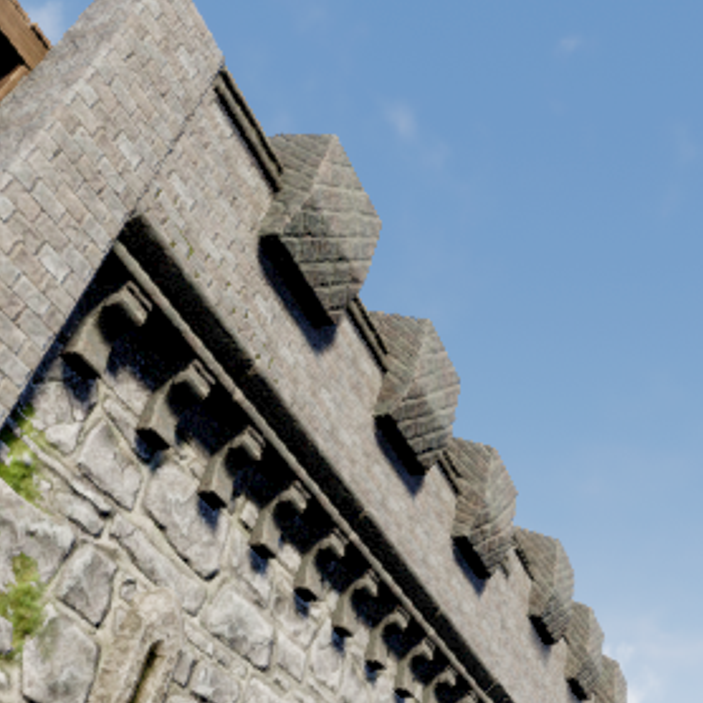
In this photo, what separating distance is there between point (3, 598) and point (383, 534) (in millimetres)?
5336

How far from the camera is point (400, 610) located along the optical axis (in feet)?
35.9

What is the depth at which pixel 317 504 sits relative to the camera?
951 centimetres

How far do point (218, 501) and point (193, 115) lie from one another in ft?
12.6

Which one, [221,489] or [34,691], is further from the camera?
[221,489]

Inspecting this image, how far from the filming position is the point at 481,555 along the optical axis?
1288 centimetres

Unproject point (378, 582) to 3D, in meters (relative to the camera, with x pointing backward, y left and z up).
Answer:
(-10.48, -0.37, -3.13)

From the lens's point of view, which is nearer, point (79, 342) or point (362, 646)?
point (79, 342)

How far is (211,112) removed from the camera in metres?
8.82

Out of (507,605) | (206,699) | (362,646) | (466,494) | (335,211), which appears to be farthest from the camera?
(507,605)

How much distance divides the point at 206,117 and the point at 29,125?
6.97 feet

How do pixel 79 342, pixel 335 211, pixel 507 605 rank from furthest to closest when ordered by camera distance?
1. pixel 507 605
2. pixel 335 211
3. pixel 79 342

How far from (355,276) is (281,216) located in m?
1.23

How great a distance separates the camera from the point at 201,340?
819 centimetres

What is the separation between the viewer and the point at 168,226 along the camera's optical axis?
788 centimetres

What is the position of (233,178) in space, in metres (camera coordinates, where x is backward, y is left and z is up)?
(-8.96, 1.18, 1.72)

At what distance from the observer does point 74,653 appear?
6.58 metres

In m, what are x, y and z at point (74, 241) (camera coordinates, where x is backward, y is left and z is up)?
(-6.83, 2.15, 0.80)

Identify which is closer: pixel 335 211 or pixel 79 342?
pixel 79 342

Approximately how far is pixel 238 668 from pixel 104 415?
307 cm

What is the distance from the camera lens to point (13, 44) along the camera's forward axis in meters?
8.10

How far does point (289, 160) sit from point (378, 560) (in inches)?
202

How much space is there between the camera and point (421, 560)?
11.5m
